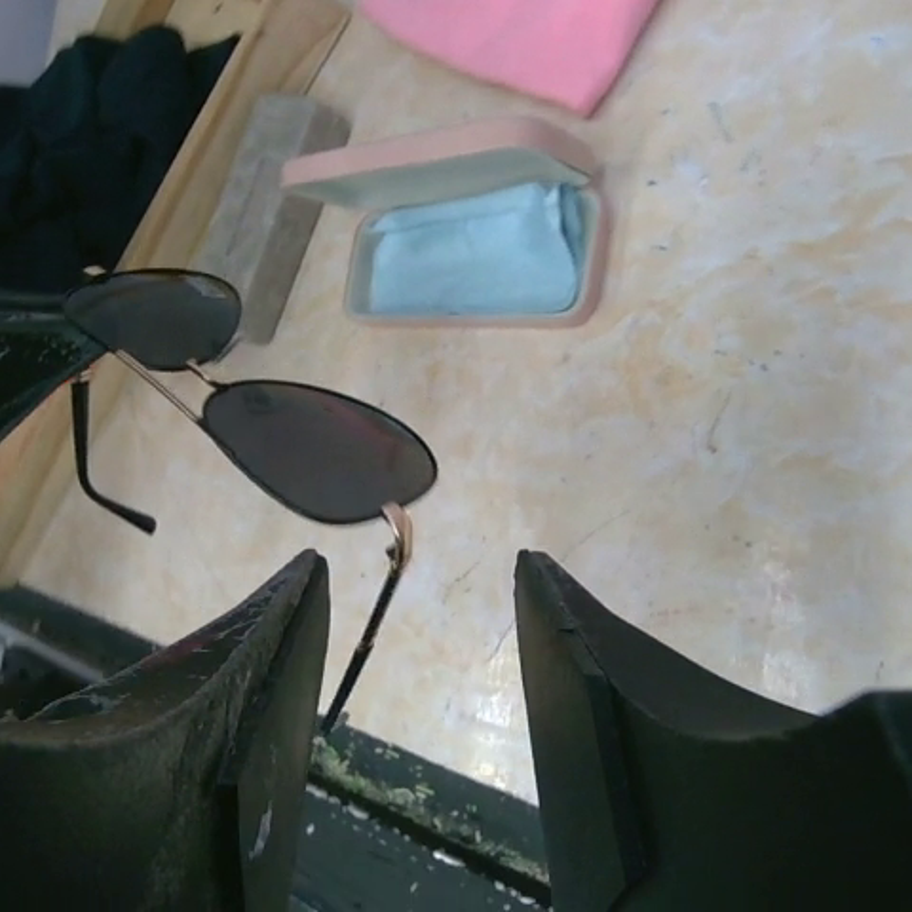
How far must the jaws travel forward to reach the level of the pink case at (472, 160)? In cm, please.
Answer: approx. 23.5 cm
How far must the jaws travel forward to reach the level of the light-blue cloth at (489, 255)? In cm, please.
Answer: approx. 26.2 cm
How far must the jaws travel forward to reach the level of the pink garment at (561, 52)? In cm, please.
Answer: approx. 32.0 cm
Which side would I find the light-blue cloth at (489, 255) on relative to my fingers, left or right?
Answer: right
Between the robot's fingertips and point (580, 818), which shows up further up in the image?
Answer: the robot's fingertips
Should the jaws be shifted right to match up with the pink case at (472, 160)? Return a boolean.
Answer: true
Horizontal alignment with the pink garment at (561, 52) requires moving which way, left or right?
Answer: right
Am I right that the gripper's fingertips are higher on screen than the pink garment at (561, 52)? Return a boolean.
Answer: false
